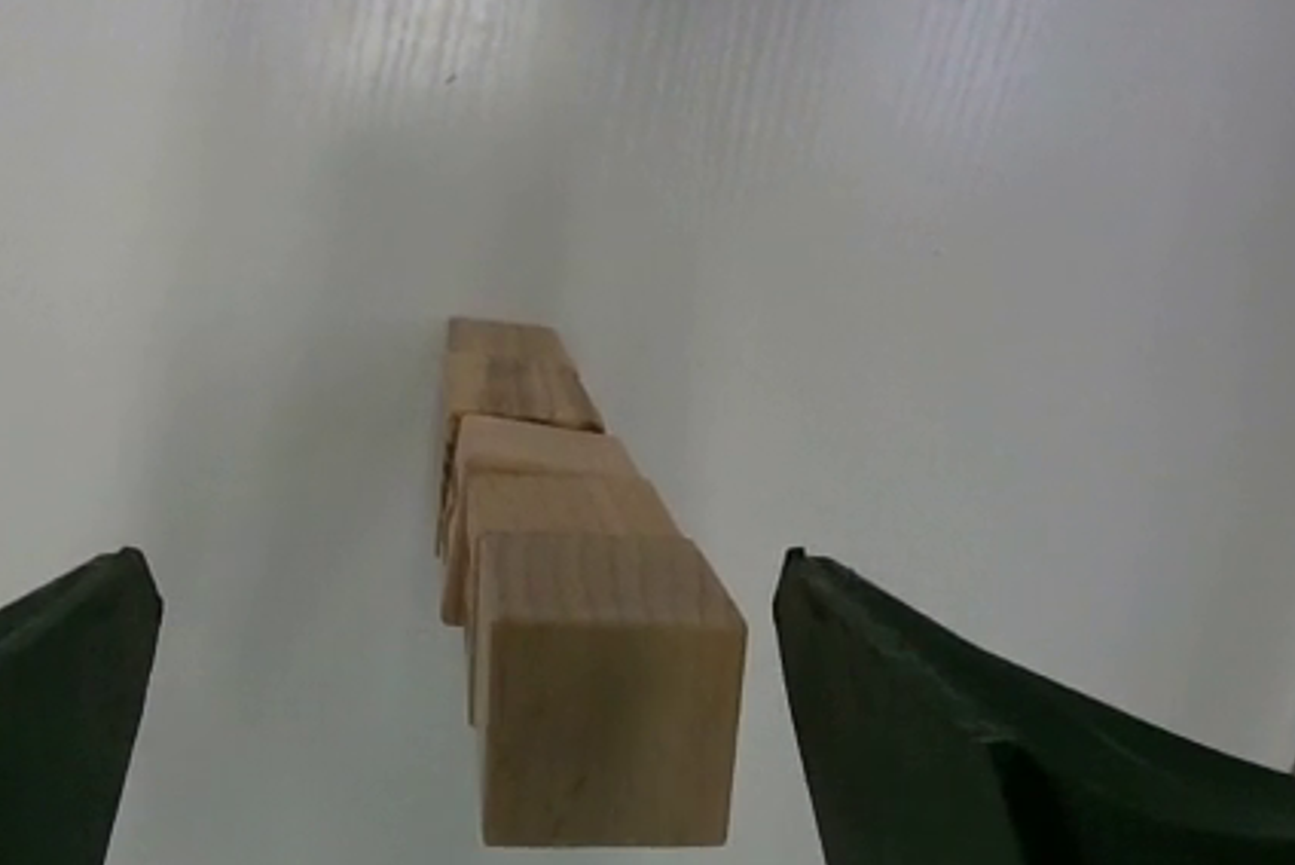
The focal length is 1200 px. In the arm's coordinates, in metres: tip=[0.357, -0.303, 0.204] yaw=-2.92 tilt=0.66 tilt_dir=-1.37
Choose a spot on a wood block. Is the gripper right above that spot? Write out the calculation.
Wood block: at (609, 643)
Spot straight below the gripper: (462, 567)
Offset right in the image ~ 0.018 m
Offset up in the image ~ -0.003 m
Image right, in the arm's axes = (cos(yaw), sin(yaw)) = (cos(-2.92), sin(-2.92)) = (-0.976, -0.220)
Image up, in the arm's axes = (-sin(yaw), cos(yaw)) = (0.220, -0.976)
Move = offset right * image right + offset up * image up = 0.018 * (-0.976, -0.220) + (-0.003) * (0.220, -0.976) = (-0.018, -0.001) m
Goal = tip + move = (0.357, -0.303) + (-0.018, -0.001) = (0.339, -0.304) m
Length of the move = sqrt((-0.018)**2 + (-0.001)**2) = 0.018 m
Lined up (within 0.02 m)? 0.018 < 0.02, so yes
